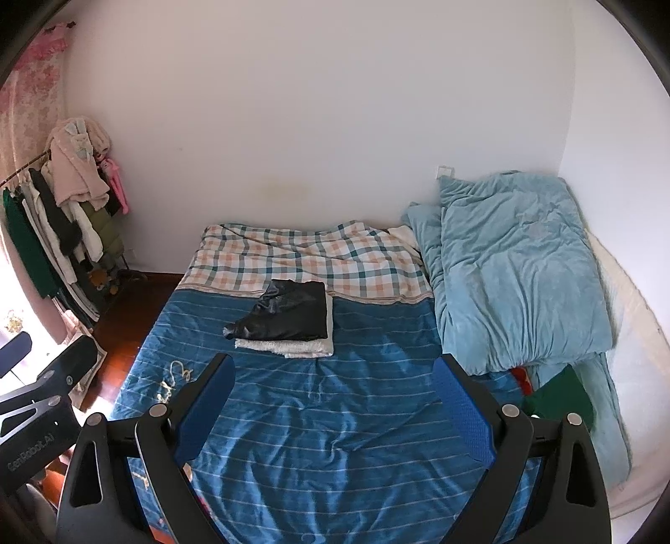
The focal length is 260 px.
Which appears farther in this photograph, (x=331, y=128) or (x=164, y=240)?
(x=164, y=240)

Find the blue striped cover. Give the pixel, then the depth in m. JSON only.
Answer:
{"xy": [314, 419], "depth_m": 0.668}

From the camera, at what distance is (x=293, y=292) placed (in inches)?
33.81

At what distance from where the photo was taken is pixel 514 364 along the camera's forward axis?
0.69 meters

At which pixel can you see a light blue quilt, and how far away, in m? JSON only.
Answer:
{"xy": [515, 268], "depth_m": 0.823}

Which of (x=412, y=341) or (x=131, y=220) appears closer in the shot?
(x=412, y=341)

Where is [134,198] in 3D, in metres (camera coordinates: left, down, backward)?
(1.291, -0.568, -1.242)

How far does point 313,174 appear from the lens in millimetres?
1167

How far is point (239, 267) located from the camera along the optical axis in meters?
1.15

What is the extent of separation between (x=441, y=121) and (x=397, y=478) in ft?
4.49

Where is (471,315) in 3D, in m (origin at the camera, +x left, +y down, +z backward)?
(-0.476, 0.103, -0.779)

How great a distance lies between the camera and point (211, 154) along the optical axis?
1090mm

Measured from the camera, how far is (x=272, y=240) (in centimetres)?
130.8

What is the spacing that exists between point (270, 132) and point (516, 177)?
49.66 inches

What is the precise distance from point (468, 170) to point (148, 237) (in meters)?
2.04

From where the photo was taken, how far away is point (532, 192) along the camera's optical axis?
0.95m

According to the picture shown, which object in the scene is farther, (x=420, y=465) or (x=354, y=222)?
(x=354, y=222)

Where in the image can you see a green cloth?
[561,398]

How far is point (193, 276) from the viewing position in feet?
3.56

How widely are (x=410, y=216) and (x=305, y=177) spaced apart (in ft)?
1.85
